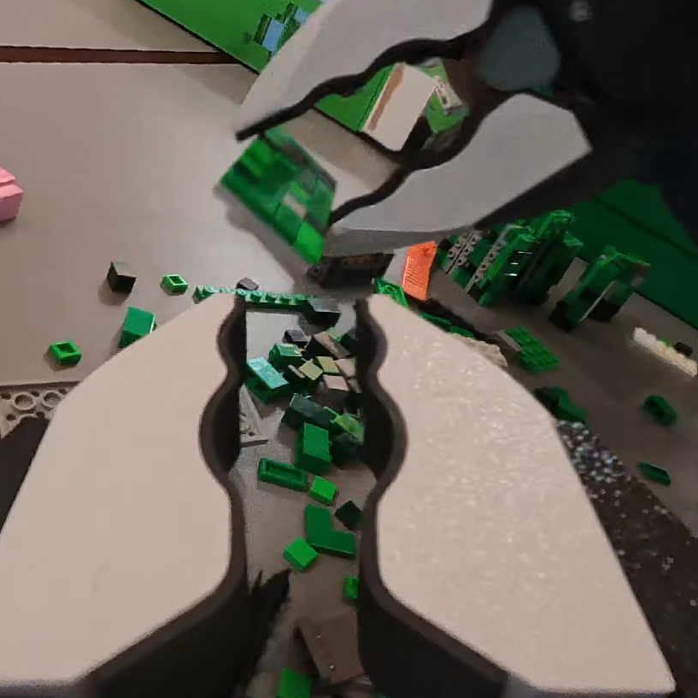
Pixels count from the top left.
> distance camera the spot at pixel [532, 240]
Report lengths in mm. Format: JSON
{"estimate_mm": 406}
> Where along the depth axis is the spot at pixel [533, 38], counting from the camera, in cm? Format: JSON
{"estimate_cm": 21.8}
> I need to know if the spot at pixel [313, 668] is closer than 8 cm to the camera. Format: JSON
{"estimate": false}
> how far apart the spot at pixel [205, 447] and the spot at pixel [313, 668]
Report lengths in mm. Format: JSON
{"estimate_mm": 116}
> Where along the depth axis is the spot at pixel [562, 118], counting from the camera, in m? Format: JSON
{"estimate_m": 0.210}
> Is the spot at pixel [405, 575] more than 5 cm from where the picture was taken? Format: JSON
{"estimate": true}
